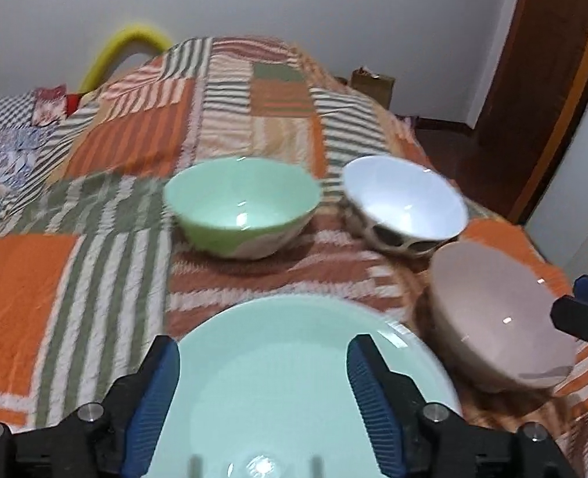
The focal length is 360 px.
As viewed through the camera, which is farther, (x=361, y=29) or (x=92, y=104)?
(x=361, y=29)

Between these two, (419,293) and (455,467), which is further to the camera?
(419,293)

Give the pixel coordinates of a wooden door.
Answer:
[555, 22]

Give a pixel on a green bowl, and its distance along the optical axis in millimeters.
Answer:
(244, 206), 370 millimeters

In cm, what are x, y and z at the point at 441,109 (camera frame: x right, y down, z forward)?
(100.2, -87.1, 214.4)

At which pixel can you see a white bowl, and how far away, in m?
(404, 203), 0.417 m

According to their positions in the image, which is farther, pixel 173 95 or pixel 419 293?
pixel 173 95

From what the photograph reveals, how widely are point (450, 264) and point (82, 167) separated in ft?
1.48

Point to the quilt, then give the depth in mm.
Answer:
[44, 284], 266 mm

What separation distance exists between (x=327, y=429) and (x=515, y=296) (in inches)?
8.78

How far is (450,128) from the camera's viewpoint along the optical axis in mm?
2281

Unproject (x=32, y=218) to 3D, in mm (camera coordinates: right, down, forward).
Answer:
(-301, -27, 333)

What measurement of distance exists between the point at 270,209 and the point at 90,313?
7.98 inches

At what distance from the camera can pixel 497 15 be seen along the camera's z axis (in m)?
1.71

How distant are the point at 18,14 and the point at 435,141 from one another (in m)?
2.40

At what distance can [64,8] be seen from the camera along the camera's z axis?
1037 millimetres

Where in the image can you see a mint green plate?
[265, 400]

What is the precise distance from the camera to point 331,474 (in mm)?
177

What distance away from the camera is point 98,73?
1.28 m

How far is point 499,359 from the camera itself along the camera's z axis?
0.26m

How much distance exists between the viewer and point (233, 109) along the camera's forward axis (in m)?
0.56

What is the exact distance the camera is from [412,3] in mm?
1547
